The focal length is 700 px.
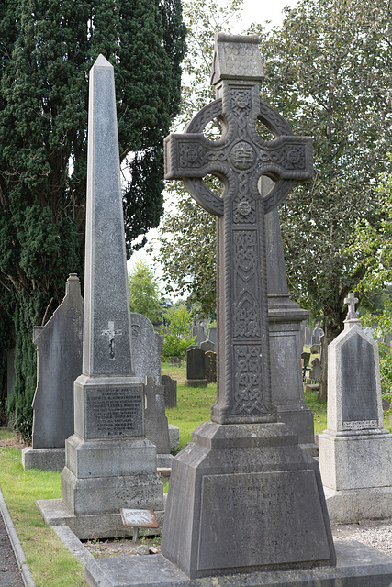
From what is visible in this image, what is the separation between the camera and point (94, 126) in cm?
788

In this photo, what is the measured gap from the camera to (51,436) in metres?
9.80

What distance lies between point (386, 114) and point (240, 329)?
15440mm

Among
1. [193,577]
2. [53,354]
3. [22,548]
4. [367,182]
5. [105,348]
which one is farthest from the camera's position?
[367,182]

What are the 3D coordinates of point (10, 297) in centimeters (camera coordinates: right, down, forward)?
(-368, 8, 1380)

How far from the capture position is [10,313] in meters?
14.0

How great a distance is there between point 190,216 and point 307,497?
14640 millimetres

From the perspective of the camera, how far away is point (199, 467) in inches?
165

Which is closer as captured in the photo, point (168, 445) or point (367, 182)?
point (168, 445)

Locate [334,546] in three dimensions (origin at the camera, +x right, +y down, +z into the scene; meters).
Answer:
(0.91, 1.67, 4.59)

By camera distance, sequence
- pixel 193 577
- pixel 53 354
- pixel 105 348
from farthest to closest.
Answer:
pixel 53 354 → pixel 105 348 → pixel 193 577

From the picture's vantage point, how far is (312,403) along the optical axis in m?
19.4

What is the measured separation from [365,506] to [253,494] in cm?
415

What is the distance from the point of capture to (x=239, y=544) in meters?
4.12

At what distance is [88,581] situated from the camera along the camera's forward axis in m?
4.43

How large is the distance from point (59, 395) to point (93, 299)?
278cm

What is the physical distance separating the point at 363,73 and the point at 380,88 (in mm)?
772

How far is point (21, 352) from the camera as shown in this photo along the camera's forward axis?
13008mm

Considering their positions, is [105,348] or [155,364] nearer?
[105,348]

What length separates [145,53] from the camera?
1317cm

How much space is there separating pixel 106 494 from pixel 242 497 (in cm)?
322

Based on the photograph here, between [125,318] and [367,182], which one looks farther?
[367,182]

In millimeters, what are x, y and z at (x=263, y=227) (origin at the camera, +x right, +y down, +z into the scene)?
(452, -442, 4688)
